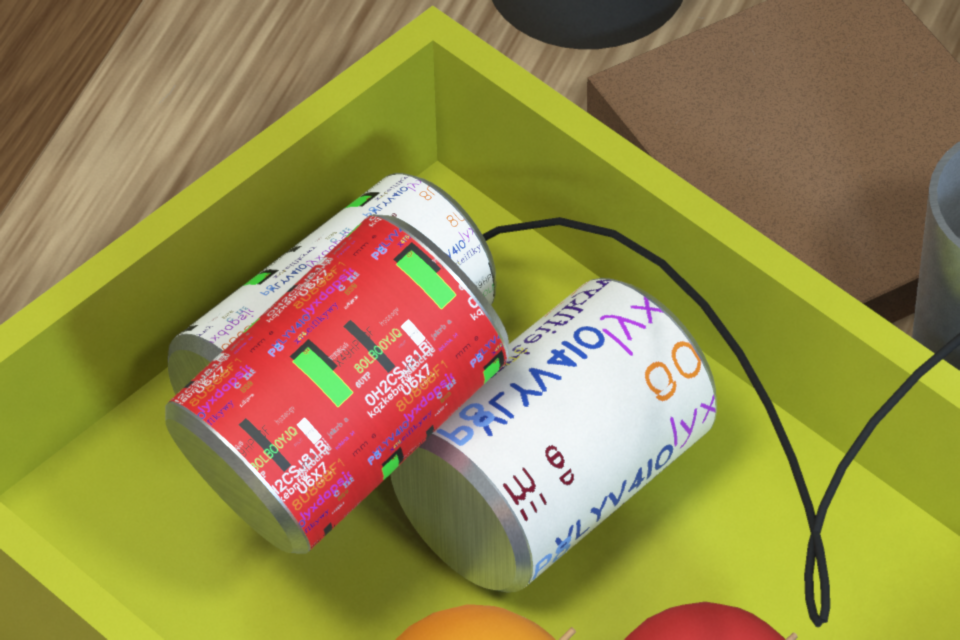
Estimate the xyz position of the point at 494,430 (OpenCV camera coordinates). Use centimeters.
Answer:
(0.5, 4.1, 138.2)

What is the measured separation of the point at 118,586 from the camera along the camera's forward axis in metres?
1.431

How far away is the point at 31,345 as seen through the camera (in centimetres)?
141.8

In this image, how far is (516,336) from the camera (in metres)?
1.506

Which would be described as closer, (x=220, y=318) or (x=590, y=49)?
(x=220, y=318)

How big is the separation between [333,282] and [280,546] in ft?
0.325

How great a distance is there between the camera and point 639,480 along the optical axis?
4.647ft

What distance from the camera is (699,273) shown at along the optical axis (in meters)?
1.466

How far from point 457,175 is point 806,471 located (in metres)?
0.207

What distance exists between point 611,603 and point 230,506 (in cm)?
15.1

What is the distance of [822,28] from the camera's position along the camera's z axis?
1584 millimetres

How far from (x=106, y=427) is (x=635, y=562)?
21.7 cm

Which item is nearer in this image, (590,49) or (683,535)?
(683,535)

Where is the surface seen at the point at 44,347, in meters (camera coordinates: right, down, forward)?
(-0.165, 0.010, 1.425)

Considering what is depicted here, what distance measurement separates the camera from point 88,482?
1.463 m

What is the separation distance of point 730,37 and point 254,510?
34.8 cm

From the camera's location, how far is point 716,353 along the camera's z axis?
4.897 ft

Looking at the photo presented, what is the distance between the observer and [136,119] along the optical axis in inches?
62.54

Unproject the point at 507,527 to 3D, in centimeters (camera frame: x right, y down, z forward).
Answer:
(1.0, 7.6, 137.5)

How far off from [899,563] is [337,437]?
0.778ft

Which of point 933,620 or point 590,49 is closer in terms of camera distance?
point 933,620
